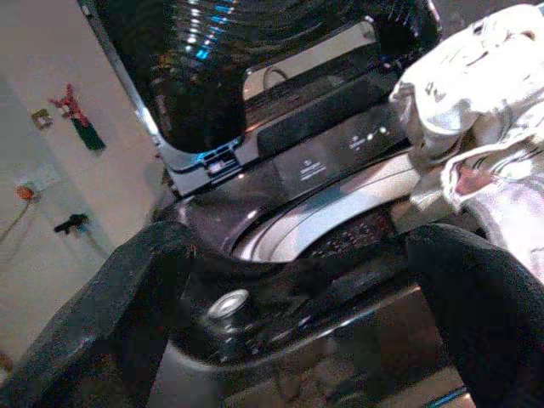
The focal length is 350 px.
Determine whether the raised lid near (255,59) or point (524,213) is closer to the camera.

Point (524,213)

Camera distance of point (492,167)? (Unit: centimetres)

20.9 centimetres

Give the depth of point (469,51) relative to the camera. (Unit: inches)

9.3 inches

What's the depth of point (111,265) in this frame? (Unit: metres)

0.072 metres

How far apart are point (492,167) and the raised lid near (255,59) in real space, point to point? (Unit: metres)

0.352 metres

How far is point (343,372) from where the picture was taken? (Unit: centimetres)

14.6 centimetres

